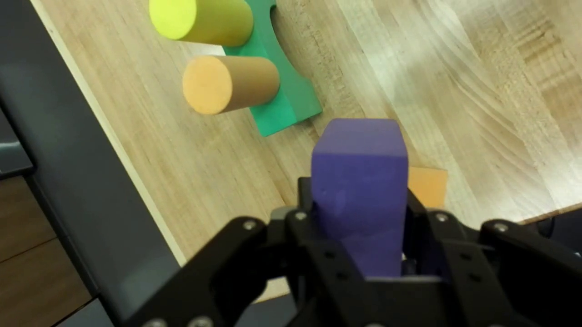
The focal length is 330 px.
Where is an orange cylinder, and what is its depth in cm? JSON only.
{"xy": [232, 84], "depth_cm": 20.7}
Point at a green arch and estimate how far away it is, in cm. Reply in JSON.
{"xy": [291, 102], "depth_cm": 28.2}
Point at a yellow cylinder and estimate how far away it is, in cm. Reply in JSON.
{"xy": [204, 20], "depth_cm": 21.5}
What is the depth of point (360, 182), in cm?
13.3
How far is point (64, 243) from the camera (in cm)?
226.5
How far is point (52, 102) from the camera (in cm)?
208.1
